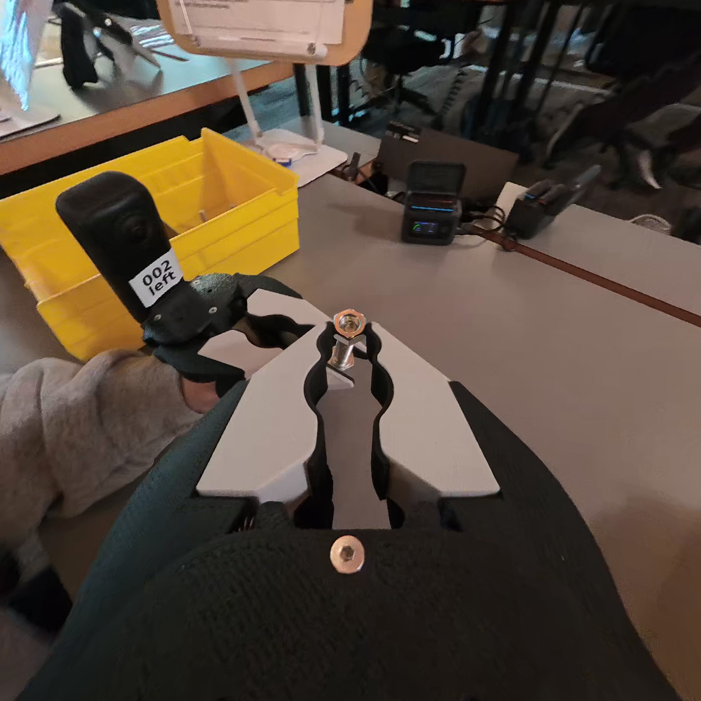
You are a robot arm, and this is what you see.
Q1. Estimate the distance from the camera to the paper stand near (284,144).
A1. approx. 0.60 metres

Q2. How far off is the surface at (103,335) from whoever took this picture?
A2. approx. 0.29 metres

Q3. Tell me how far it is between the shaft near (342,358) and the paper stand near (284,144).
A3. approx. 0.62 metres

